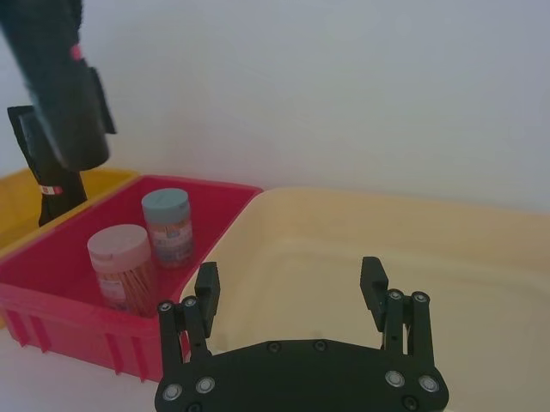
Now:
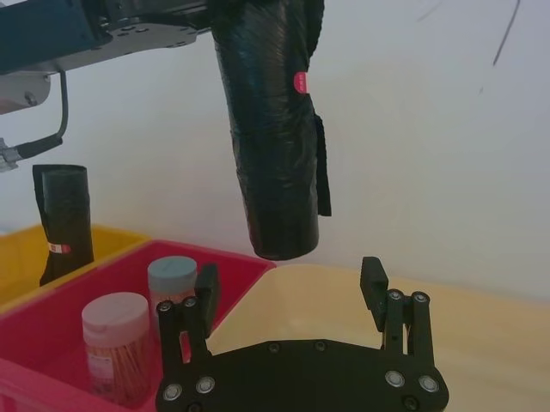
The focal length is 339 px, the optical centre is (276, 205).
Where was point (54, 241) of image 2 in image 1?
[45, 183]
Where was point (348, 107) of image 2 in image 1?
[325, 25]
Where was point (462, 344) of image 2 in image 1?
[434, 248]
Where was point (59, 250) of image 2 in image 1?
[52, 191]
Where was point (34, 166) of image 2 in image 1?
[9, 109]
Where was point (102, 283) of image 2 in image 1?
[100, 219]
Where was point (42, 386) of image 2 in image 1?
[65, 306]
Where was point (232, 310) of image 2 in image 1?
[225, 232]
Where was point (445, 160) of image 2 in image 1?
[422, 75]
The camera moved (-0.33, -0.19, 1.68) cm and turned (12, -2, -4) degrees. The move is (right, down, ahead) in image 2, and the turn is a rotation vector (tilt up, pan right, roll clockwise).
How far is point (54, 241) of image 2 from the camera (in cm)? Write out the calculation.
Same point in image 1: (45, 183)
Lens distortion: small
Corrected for the turn = (45, 183) rotated by (-12, 2, 4) degrees = (61, 239)
Shift in x = 61 − 54 = 7 px, too small to triangulate
Estimated depth ≈ 39.2 cm
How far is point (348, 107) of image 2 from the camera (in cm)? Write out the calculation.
Same point in image 1: (325, 25)
Lens distortion: small
Corrected for the turn = (325, 25) rotated by (-12, 2, 4) degrees = (342, 111)
Shift in x = 342 − 348 = -6 px, too small to triangulate
Estimated depth ≈ 36.8 cm
